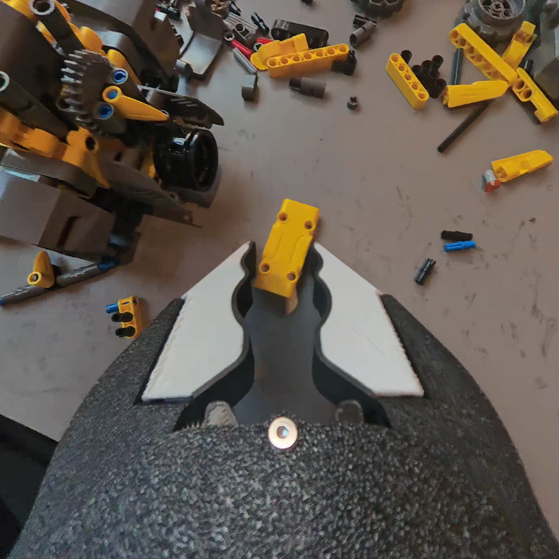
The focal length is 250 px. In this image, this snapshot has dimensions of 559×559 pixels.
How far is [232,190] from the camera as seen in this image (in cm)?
16.0

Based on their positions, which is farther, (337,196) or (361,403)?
(337,196)

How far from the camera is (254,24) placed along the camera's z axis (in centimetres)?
17.0

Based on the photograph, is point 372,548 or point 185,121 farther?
point 185,121

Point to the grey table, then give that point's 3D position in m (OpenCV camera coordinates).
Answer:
(394,265), at (0.070, -0.009, 0.151)

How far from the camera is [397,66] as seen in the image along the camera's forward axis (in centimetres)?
16.0

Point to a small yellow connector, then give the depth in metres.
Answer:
(127, 316), 0.140 metres

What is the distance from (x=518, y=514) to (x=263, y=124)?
196mm

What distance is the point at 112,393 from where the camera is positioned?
0.211 feet

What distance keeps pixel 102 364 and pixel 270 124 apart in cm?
18.0

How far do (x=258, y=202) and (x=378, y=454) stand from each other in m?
0.141

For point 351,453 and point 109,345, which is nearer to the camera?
point 351,453

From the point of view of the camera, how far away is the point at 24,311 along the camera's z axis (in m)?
0.152

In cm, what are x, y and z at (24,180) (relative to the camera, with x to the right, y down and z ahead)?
(-9.9, -3.9, 9.9)

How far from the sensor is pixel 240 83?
169 mm

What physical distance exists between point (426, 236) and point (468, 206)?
3.4cm

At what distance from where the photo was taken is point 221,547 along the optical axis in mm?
40

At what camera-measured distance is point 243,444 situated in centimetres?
5.1

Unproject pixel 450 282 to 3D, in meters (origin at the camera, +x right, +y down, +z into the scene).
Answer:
(0.103, 0.001, 0.149)
